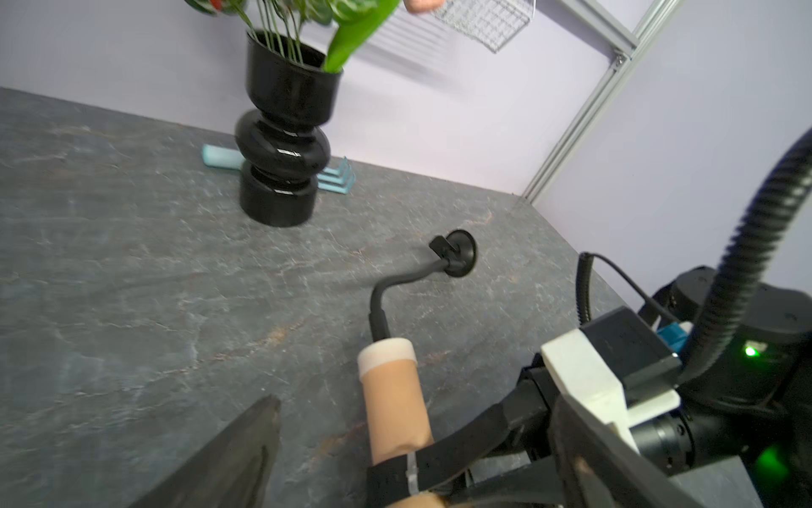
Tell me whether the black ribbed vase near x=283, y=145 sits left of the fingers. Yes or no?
yes
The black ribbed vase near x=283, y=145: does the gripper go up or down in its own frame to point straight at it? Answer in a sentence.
In the tool frame, the vertical direction toward the black ribbed vase near x=283, y=145 is up.
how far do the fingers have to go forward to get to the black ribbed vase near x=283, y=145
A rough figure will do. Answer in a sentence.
The axial distance from the jaws to the black ribbed vase near x=283, y=145 is 0.26 m.
